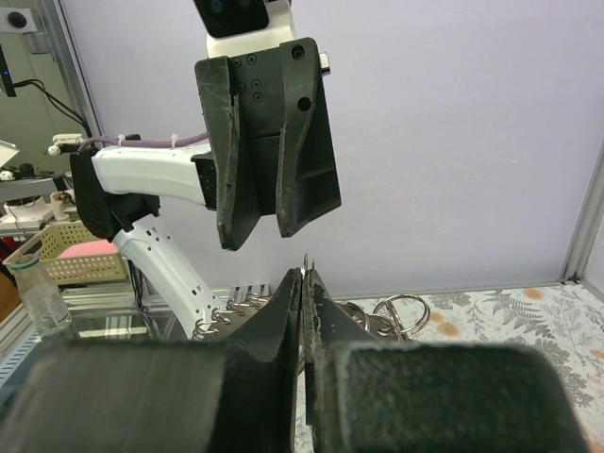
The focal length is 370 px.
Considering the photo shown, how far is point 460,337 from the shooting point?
2.293 ft

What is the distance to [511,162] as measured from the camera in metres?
0.76

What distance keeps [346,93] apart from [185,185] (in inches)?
16.32

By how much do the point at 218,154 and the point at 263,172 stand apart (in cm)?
4.4

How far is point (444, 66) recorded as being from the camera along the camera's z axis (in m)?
0.67

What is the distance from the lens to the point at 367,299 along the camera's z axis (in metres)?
0.82

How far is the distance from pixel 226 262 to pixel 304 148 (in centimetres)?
67.4

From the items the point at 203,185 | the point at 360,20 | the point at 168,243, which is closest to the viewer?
the point at 203,185

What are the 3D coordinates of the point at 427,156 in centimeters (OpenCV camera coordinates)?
(24.8, -15.1, 74.6)

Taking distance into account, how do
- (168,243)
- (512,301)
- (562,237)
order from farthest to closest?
(562,237)
(512,301)
(168,243)

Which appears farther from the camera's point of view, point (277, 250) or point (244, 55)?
point (277, 250)

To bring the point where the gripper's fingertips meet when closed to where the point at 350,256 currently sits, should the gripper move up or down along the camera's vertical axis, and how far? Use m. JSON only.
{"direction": "down", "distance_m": 0.040}

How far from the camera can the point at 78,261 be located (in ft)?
2.99

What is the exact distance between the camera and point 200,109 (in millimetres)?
693

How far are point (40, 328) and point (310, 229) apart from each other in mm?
601

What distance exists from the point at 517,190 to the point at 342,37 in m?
0.49

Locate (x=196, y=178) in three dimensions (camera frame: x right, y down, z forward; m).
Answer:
(-0.110, -0.053, 0.375)

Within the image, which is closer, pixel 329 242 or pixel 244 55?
pixel 244 55

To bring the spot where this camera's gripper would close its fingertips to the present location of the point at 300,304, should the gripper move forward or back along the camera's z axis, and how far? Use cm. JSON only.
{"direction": "back", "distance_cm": 4.2}

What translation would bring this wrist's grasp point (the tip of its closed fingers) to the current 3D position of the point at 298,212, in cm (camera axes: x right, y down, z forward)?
(-0.3, -2.8, 3.6)

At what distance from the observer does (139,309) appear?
827mm

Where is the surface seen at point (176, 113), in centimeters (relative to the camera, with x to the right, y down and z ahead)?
(-24.5, -22.2, 69.6)

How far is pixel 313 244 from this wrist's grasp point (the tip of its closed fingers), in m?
0.69

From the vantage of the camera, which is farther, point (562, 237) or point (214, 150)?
point (562, 237)

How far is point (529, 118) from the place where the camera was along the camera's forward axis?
0.71 meters

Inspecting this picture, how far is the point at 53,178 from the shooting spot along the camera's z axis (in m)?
0.71

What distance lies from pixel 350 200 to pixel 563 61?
46.5 cm
